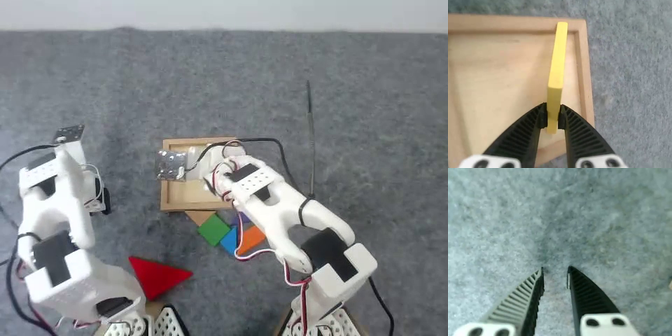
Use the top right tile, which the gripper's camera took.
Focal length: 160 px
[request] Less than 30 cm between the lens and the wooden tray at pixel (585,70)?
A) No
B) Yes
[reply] B
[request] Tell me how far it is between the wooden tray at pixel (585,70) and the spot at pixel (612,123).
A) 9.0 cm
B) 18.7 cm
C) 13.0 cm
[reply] A
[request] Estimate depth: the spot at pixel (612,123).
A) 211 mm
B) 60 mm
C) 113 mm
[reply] A
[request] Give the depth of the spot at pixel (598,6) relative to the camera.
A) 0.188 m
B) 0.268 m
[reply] A
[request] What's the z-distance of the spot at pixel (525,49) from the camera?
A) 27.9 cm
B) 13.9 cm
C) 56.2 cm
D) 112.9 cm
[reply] B
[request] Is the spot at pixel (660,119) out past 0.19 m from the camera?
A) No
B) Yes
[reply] B
